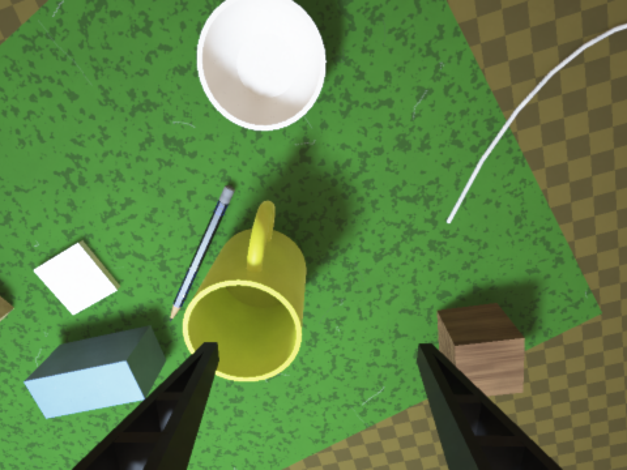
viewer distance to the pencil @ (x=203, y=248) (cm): 32.7
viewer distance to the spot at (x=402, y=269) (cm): 33.9
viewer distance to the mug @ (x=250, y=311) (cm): 34.2
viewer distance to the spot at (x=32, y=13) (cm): 27.6
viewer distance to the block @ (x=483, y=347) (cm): 30.5
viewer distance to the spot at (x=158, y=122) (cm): 30.0
